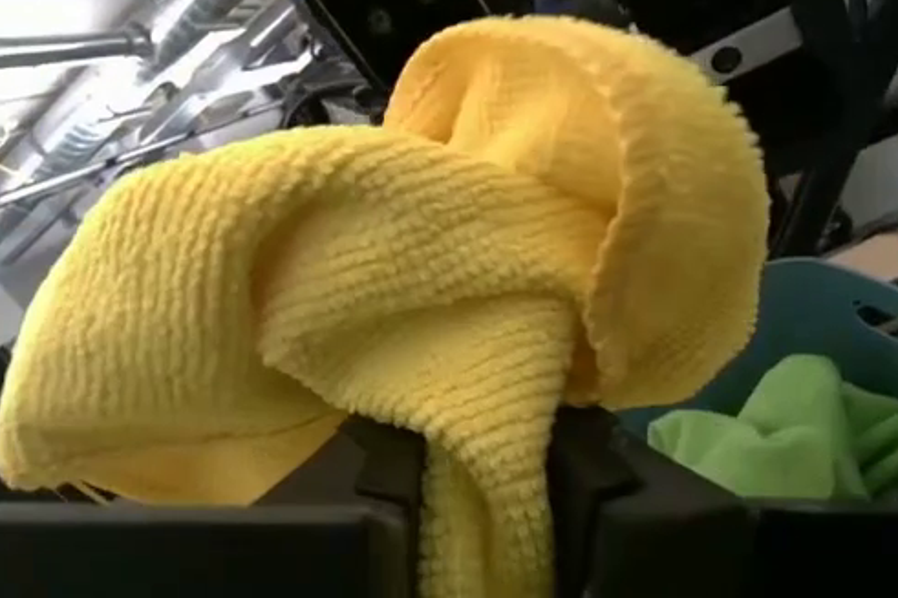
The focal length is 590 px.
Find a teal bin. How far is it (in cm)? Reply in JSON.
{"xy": [818, 299], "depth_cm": 37.9}
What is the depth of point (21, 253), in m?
5.143
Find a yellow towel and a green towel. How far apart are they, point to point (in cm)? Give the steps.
Yellow towel: at (472, 258), depth ~ 8.0 cm
Green towel: at (825, 441), depth ~ 28.1 cm
Difference in the image plane ~ 20.5 cm
Depth difference = 28.1 - 8.0 = 20.1 cm
Distance = sqrt(difference in the image plane**2 + depth difference**2) = sqrt(20.5**2 + 20.1**2) = 28.7 cm
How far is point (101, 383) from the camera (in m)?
0.085
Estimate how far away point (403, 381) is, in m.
0.078
